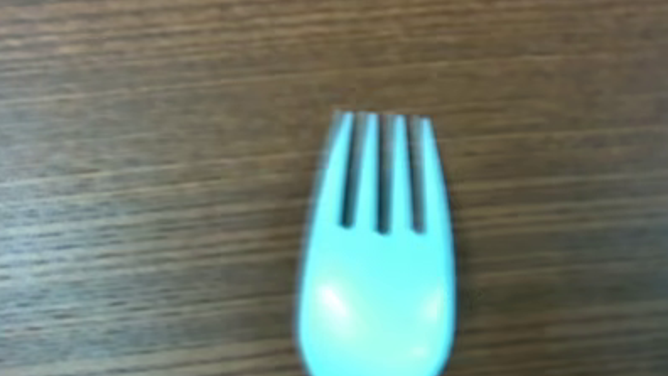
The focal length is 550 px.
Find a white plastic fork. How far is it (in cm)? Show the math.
Location: (375, 314)
Edge pixels: (297, 336), (451, 336)
Span in the image = 451 - 297 = 154 px
Actual span ≈ 2.6 cm
Depth = focal length · actual span / span in the image = 550 · 2.6 / 154 = 9.3 cm
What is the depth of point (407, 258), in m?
0.10
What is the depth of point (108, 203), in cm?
10.4
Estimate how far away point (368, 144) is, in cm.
10.2
